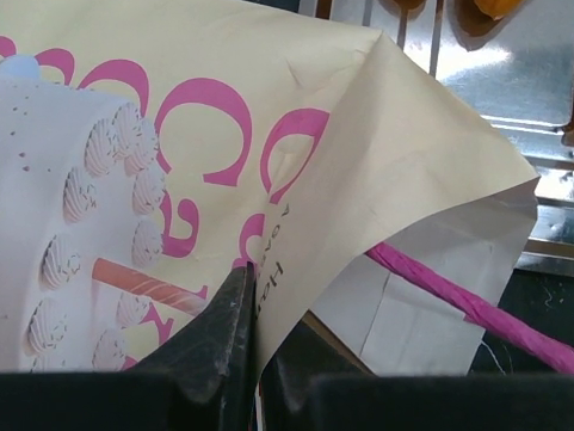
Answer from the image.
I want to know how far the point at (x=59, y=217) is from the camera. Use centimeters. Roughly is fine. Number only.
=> 14
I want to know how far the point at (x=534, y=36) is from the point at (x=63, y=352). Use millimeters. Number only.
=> 316
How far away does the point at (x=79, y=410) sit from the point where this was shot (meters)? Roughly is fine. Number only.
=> 0.03
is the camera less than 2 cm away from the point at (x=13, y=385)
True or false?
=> False.
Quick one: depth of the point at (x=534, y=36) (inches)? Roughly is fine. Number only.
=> 13
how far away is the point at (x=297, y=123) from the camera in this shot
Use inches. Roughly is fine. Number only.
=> 6
